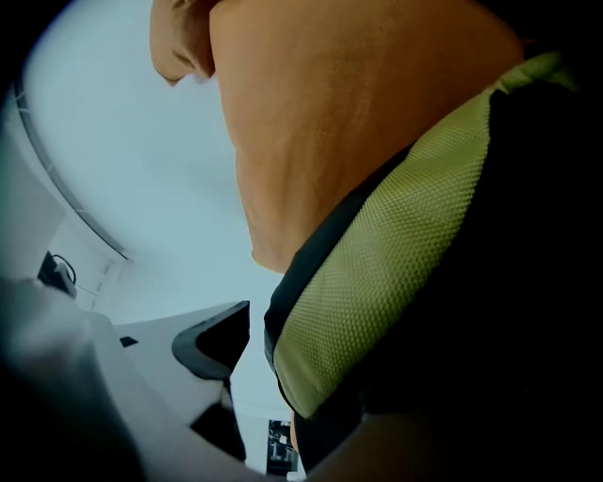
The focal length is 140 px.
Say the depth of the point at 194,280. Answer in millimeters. 1100 mm or so.
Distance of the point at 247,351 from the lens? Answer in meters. It's roughly 0.849 m from the lens.
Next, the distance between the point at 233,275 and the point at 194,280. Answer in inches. Roughly 20.9 in in a straight line.
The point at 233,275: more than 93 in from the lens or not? No
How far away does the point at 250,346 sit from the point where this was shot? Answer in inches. It's about 34.5 in away.
